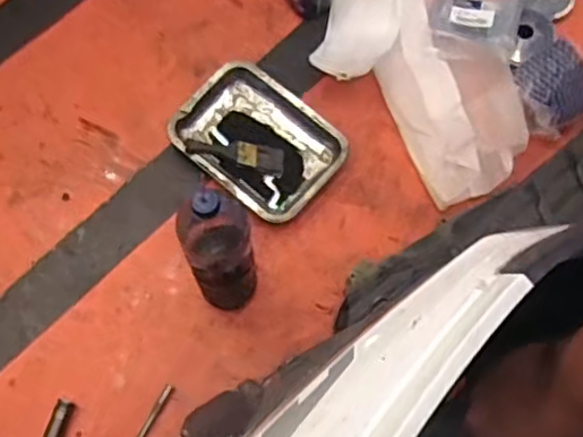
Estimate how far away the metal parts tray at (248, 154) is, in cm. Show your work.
Opposite edges: (195, 91), (318, 193)
Real size ~ 25.2 cm
Size in the image = sqrt((318 - 195)**2 + (193 - 91)**2) = 160 px
Focal length ~ 690 px
Distance = focal length * real size / size in the image = 690 * 25.2 / 160 = 108.7 cm
